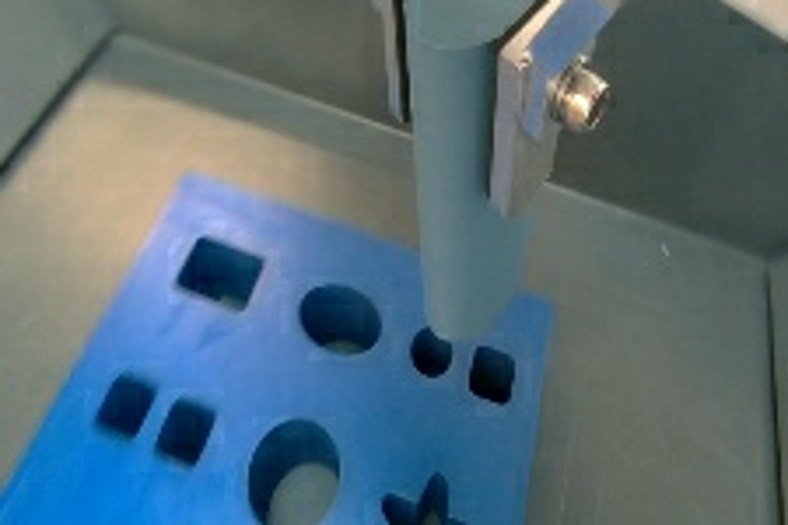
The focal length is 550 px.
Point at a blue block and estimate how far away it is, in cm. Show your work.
Location: (253, 348)
Edges: (43, 427), (522, 493)
Size in the image = √((522 − 43)² + (493 − 427)²) = 484 px
Actual size ≈ 22.9 cm
Distance from the camera = focal length × actual size ÷ size in the image = 550 × 22.9 ÷ 484 = 26.0 cm
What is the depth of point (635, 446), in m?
0.33
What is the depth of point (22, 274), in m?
0.35
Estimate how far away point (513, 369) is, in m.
0.29
